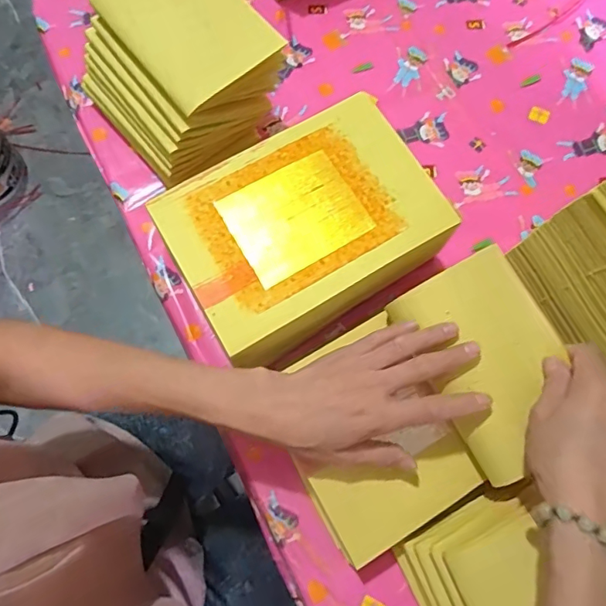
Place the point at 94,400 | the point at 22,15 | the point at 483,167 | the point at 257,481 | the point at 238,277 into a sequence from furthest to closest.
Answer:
1. the point at 22,15
2. the point at 483,167
3. the point at 257,481
4. the point at 238,277
5. the point at 94,400

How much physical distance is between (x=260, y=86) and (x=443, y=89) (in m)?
0.238

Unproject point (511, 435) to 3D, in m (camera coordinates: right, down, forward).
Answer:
(0.157, 0.099, 0.385)

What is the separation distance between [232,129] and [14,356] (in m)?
0.287

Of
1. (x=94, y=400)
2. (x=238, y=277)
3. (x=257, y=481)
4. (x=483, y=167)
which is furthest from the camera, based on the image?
(x=483, y=167)

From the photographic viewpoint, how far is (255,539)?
2.010 feet

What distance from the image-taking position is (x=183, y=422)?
61.6 cm

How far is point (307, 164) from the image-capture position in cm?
43.2

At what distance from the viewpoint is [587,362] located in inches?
14.38

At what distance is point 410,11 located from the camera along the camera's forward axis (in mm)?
594

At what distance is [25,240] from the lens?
1.308 metres

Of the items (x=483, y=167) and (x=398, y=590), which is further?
(x=483, y=167)

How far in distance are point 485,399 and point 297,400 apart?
13.9 centimetres

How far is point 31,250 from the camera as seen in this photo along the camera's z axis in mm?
1308

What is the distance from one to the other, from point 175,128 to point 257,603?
508 mm

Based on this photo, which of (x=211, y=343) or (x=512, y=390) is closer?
(x=512, y=390)

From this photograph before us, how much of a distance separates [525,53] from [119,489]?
623 mm

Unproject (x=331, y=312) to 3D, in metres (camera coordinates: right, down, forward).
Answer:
(0.025, 0.008, 0.442)

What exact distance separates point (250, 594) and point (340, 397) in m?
0.330

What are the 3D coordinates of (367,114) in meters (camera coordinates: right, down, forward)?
(0.059, -0.175, 0.450)

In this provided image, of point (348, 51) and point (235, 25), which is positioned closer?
point (235, 25)

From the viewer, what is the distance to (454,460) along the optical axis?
1.377 feet

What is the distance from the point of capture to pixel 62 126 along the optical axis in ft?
4.574
